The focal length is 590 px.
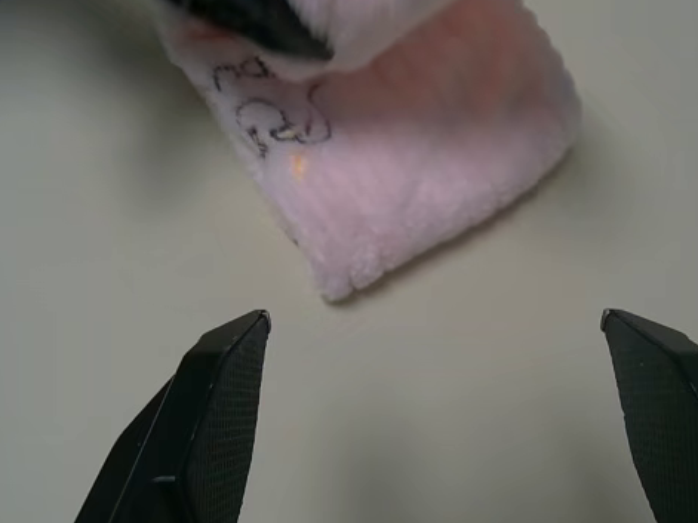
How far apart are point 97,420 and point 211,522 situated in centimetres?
14.9

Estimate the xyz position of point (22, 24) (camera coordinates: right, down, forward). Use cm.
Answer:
(-13.7, -10.0, 26.1)

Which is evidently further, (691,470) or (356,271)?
(356,271)

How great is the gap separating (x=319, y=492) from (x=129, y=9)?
218mm

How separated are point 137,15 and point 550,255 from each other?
0.205 metres

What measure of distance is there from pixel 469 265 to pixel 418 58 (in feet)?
0.275

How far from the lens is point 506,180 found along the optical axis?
22.7 cm

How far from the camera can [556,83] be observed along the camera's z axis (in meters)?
0.235

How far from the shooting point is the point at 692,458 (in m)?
0.084

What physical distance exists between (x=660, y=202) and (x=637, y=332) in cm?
16.8

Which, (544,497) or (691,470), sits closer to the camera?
(691,470)

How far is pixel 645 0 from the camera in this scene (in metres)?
0.274

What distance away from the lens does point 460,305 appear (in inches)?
9.01

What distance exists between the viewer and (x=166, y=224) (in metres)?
0.242

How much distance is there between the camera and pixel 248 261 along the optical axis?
0.239 m

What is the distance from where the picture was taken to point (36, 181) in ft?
0.795

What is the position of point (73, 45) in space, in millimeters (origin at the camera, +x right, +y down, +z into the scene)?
(-116, -91, 260)

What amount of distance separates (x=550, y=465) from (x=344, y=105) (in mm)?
158

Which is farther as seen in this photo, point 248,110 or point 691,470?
point 248,110

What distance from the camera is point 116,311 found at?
0.760ft

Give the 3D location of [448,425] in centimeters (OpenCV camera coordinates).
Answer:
(3.8, 6.3, 21.8)
